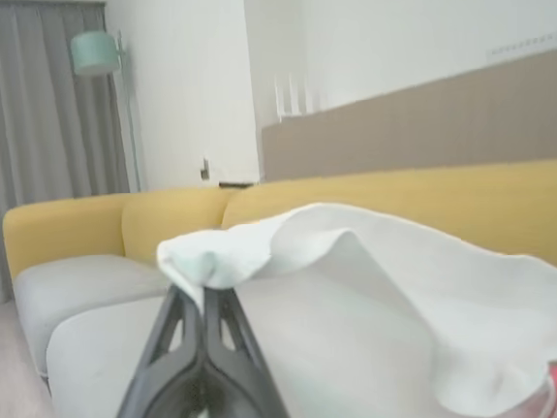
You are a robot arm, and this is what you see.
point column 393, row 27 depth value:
5 feet
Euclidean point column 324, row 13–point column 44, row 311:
5 feet
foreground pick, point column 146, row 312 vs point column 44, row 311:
point column 146, row 312
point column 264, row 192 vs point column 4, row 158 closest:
point column 264, row 192
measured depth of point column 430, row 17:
5 feet
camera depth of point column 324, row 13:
6 feet
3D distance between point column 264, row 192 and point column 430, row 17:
2 feet
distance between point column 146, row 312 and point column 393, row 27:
4 feet
